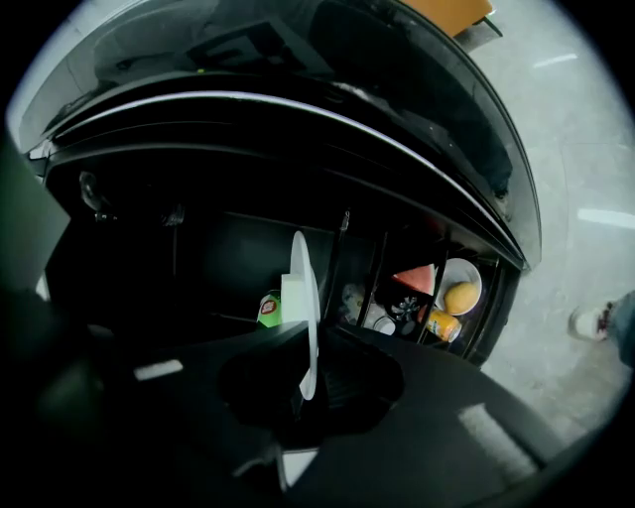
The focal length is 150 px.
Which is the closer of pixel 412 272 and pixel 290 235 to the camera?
pixel 412 272

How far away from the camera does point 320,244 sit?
373 mm

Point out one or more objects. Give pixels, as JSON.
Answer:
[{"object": "pale block", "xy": [291, 295]}]

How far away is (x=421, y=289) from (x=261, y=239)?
0.35 meters

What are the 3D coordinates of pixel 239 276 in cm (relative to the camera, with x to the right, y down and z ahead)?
(-20.3, 6.5, 36.1)

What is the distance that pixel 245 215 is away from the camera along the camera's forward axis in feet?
1.12

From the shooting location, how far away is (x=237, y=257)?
0.35 metres

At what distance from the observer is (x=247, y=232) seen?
0.35 m

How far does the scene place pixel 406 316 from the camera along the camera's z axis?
0.756 feet

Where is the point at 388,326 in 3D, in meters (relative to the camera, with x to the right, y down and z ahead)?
(0.142, 0.153, 0.269)

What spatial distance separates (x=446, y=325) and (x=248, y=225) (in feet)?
1.82

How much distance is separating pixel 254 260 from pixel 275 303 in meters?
0.14

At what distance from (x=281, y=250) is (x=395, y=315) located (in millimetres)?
288

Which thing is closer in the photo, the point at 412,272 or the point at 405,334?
the point at 412,272

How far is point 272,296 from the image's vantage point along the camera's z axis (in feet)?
0.98

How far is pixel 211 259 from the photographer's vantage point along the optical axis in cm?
33.8

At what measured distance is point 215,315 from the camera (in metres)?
0.35
